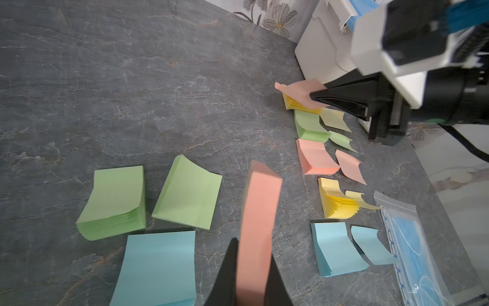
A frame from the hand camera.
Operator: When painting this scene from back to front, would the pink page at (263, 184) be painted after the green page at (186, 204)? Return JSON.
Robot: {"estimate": "yes"}
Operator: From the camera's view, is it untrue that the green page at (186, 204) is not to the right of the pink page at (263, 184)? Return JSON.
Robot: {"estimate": "no"}
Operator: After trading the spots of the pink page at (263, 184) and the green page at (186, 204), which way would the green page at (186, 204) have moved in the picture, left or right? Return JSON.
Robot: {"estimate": "right"}
